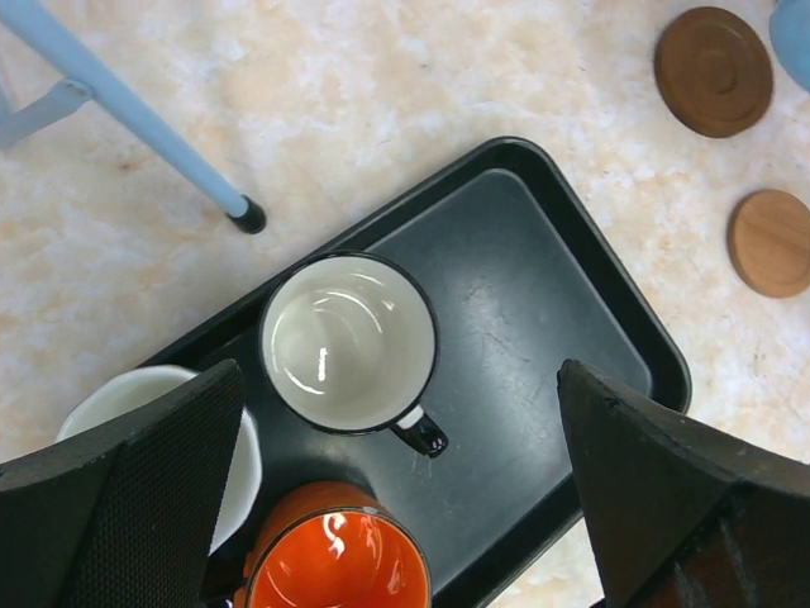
Would a 2 in slot accommodate the dark-rimmed white mug at pixel (322, 347) widthwise?
Options: Yes | No

No

I want to know how far the orange mug at pixel (337, 556) is from the camera.
Options: 13 in | 3 in | 8 in | 5 in

13 in

At what distance from the camera does the black tray at pixel (490, 233) appear?
Options: 15 in | 10 in

15 in

How far away from the viewer does the dark-rimmed white mug at pixel (322, 347) sit?
Options: 13 in | 6 in | 3 in

13 in

